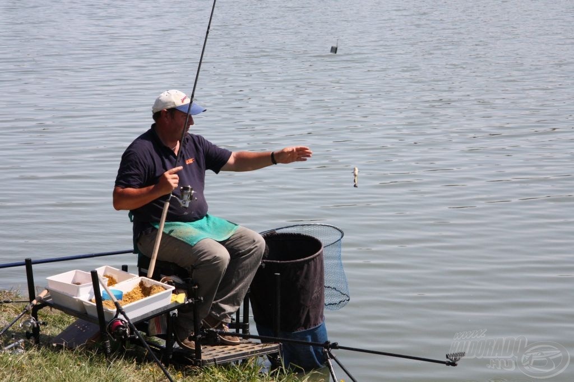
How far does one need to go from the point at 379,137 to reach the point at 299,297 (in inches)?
524

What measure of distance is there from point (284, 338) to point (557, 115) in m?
16.2

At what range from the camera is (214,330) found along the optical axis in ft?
28.6

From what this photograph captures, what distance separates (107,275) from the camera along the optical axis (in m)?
8.69

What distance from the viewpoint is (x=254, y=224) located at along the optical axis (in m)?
15.7

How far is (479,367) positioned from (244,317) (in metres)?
1.77

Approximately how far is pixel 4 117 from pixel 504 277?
48.4 feet

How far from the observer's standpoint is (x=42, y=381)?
7.35m

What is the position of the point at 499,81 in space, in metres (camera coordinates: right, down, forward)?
(4.21, -2.17, 30.70)

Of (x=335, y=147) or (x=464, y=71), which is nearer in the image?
(x=335, y=147)

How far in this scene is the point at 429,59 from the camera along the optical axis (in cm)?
3584

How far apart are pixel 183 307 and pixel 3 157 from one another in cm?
1339

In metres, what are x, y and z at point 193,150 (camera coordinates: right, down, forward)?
(-0.57, -0.24, 9.42)

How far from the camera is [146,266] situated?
8.88 meters

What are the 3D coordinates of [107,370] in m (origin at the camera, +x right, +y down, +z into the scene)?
(-0.89, 0.90, 7.72)

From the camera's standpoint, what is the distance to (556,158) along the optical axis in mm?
20094

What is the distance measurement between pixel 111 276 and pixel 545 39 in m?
32.4

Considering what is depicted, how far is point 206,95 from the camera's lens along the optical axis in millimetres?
29437

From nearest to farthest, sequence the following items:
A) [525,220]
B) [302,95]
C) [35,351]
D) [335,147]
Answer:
[35,351]
[525,220]
[335,147]
[302,95]

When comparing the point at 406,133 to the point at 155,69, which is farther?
the point at 155,69

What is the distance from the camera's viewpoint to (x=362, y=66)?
35000 mm

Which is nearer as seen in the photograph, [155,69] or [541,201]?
[541,201]

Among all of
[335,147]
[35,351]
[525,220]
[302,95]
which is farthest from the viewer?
[302,95]
